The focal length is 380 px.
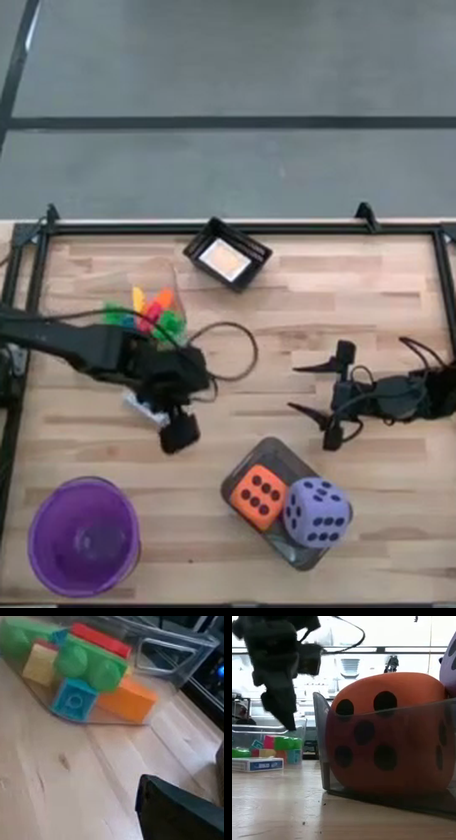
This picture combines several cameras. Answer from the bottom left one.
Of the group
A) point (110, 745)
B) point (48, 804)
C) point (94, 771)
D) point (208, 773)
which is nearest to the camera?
point (48, 804)

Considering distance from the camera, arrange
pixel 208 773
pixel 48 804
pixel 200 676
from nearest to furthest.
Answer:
pixel 48 804 → pixel 208 773 → pixel 200 676

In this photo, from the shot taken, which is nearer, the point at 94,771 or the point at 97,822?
the point at 97,822

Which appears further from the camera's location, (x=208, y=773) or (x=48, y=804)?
(x=208, y=773)

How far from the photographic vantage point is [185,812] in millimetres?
89

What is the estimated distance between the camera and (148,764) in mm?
370

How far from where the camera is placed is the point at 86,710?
0.36m

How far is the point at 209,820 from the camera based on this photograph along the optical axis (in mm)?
83

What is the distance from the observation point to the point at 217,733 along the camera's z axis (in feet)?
1.74

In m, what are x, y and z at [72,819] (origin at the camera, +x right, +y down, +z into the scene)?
(-0.027, 0.061, 0.251)

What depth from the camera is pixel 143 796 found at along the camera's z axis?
0.353ft

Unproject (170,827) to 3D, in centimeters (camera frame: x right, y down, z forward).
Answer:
(1.3, 2.3, 9.4)

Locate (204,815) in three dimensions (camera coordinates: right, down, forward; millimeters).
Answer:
(19, 18, 86)

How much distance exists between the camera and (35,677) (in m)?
0.37

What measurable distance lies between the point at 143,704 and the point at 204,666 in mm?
3185

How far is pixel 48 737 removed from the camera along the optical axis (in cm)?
31.9

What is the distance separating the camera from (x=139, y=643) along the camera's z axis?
1.265 ft

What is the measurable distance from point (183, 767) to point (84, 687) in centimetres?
13.0

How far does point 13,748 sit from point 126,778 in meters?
0.10

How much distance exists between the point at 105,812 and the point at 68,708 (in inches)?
4.75

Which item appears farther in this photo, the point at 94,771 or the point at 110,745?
the point at 110,745

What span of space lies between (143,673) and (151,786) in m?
0.31

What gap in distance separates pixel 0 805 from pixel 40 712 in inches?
5.43
